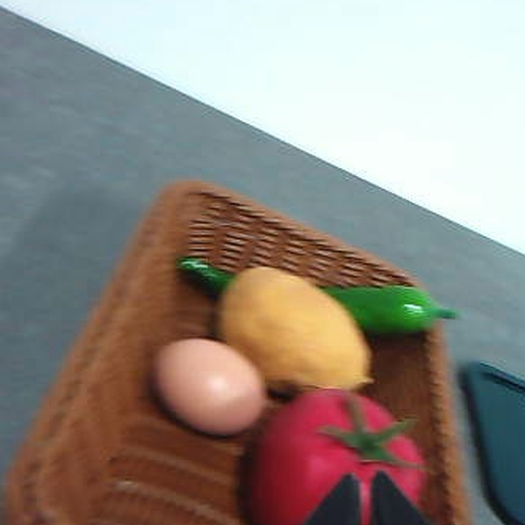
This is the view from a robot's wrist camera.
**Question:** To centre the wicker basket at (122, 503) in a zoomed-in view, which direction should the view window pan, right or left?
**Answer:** left

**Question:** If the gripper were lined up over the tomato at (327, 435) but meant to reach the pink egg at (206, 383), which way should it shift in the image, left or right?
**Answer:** left

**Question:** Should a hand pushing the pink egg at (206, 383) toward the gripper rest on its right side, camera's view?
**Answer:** no

